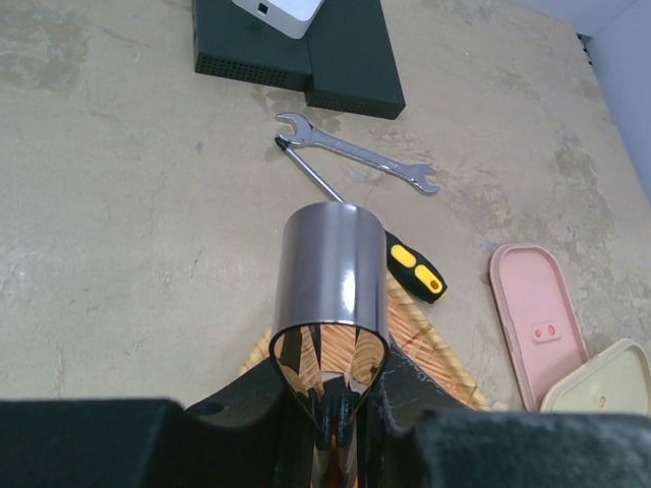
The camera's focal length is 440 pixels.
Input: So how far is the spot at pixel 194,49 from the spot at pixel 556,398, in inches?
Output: It comes to 17.4 in.
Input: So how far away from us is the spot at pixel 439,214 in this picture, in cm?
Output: I'd estimate 43.4 cm.
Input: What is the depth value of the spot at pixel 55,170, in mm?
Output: Somewhere near 317 mm.
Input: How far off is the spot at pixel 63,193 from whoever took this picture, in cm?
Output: Maybe 31.3 cm.
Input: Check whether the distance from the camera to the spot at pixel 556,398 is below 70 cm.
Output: yes
